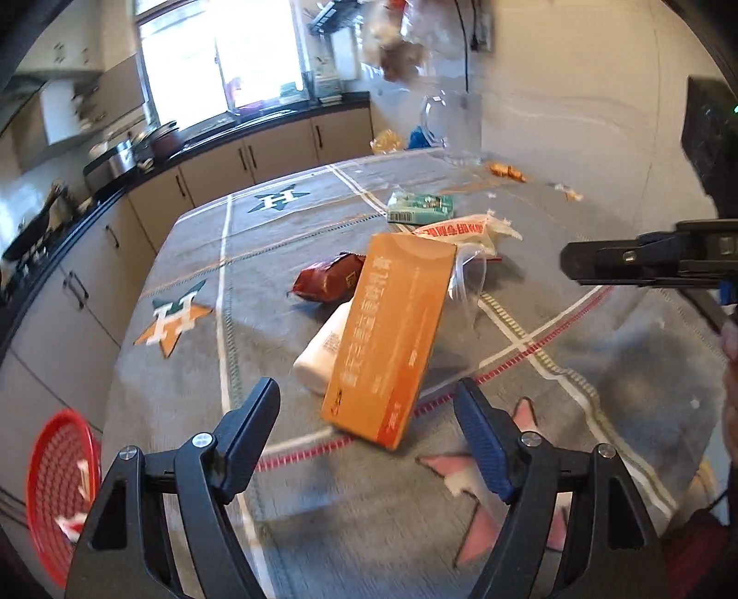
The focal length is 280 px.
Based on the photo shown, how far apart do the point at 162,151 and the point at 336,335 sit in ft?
6.258

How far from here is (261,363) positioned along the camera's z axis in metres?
0.196

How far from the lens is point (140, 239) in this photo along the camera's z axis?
1155mm

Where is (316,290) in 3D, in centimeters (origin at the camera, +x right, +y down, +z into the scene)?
(-3.8, -1.2, 21.0)

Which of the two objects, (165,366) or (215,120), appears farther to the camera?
(215,120)

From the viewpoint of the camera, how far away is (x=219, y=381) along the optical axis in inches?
7.29

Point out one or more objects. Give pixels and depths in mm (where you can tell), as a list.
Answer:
- white bottle (323, 350): 166 mm
- red wrapper (328, 277): 210 mm
- orange box (392, 337): 133 mm
- red basket (60, 489)
- grey tablecloth (258, 286): 264 mm

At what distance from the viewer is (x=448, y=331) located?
20.0 cm

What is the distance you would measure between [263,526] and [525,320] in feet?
0.749

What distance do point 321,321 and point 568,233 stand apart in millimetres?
314

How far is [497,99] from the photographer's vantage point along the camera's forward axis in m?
0.554

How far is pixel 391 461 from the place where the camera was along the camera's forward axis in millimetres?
138

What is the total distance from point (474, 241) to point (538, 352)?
96mm

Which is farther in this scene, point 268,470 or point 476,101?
point 476,101

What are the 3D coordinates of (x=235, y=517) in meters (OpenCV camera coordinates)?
(-0.074, 0.119, 0.113)

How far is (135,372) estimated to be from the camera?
191 millimetres

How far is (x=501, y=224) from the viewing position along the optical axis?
0.686 ft

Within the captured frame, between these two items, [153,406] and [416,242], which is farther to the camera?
[153,406]
